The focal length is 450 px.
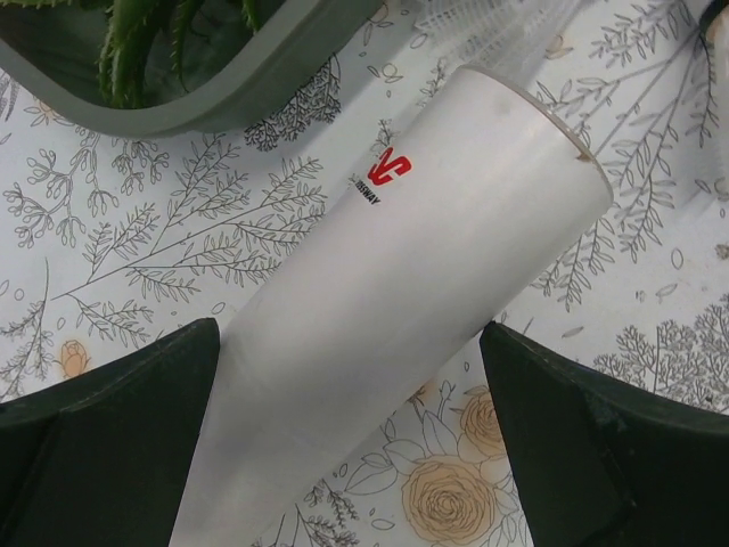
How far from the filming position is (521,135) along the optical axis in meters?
0.114

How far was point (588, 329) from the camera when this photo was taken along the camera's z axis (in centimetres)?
17.4

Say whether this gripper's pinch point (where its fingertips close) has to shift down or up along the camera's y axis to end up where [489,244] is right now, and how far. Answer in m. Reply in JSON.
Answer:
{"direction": "up", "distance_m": 0.027}

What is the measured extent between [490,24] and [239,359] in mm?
160

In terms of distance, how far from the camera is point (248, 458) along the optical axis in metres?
0.141

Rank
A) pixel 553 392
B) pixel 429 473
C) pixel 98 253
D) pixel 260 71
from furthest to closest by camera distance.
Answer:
pixel 98 253
pixel 429 473
pixel 260 71
pixel 553 392

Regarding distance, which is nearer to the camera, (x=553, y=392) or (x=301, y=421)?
(x=553, y=392)

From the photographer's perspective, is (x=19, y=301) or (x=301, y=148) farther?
(x=19, y=301)

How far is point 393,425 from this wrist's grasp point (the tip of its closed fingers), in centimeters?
6.6

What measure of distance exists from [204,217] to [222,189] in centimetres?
1.6

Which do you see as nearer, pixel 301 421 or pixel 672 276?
pixel 301 421

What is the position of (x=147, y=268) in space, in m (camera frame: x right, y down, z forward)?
(-0.102, -0.005, 0.217)

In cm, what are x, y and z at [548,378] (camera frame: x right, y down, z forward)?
(4.4, 2.3, 10.1)

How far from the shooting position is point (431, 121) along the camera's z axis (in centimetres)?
12.6

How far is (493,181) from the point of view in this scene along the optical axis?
11.5 cm

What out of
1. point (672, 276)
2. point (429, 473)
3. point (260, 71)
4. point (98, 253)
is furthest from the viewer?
point (98, 253)

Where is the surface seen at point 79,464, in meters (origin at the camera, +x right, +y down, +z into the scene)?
(-0.047, 0.031, 0.074)

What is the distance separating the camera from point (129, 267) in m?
0.220

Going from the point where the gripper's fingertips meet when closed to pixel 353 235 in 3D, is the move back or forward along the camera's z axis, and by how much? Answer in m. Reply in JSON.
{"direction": "back", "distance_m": 0.022}

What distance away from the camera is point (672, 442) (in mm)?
62

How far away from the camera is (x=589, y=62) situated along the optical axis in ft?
0.557

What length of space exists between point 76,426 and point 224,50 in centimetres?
17.8

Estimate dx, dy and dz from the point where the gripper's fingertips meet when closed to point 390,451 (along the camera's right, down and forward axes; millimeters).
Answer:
(16, 58, 44)

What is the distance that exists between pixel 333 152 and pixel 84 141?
131mm

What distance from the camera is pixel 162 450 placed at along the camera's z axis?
0.349ft

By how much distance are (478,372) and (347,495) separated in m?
0.081
